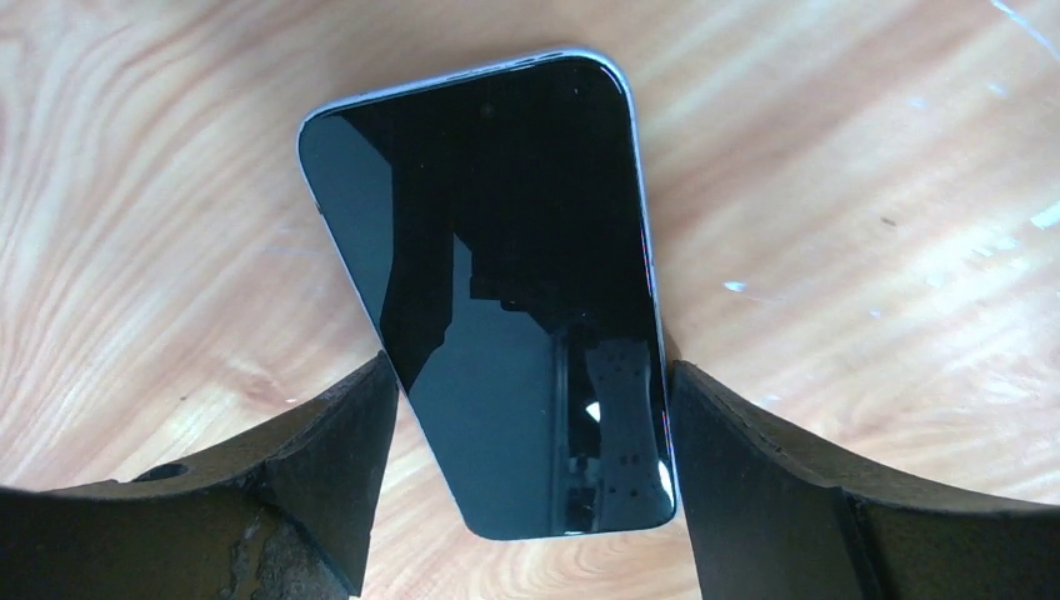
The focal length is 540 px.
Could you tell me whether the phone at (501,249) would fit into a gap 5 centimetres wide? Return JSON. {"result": false}
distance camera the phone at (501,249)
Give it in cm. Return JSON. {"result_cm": 12.4}
